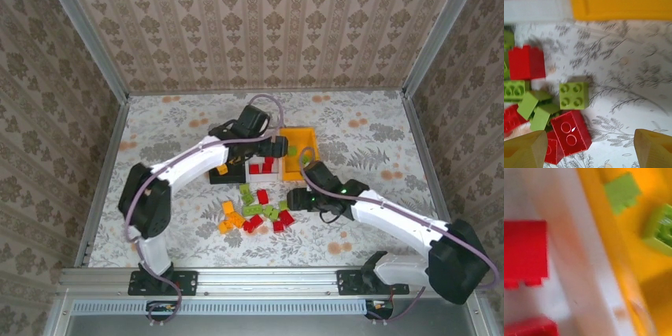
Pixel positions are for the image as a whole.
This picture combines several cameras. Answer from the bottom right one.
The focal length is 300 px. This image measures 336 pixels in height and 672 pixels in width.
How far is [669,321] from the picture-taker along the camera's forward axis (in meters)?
0.223

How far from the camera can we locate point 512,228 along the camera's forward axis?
0.613ft

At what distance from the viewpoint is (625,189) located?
8.42 inches

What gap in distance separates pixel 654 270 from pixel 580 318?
0.081 metres

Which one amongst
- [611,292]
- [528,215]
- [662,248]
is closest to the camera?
[611,292]

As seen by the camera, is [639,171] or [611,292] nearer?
[611,292]

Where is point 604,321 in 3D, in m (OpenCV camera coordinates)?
(0.009, 0.037, 0.166)

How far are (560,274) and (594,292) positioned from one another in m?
0.059

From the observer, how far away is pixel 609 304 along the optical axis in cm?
15.7

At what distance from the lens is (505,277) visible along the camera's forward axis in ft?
0.602

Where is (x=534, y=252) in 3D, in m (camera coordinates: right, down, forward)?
(-0.034, 0.000, 0.190)

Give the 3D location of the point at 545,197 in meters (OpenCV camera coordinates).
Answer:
(-0.027, -0.035, 0.188)

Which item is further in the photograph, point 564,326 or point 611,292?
point 564,326

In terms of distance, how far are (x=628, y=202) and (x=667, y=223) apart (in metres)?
0.041

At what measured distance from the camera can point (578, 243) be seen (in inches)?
6.32

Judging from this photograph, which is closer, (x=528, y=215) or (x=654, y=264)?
(x=528, y=215)

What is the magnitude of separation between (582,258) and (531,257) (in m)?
0.042

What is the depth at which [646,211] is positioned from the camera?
0.835 ft

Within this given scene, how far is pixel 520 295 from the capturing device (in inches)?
8.53

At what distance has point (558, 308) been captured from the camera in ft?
0.741

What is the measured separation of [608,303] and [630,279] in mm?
17

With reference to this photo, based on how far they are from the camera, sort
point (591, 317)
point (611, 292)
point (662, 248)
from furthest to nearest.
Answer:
1. point (662, 248)
2. point (591, 317)
3. point (611, 292)
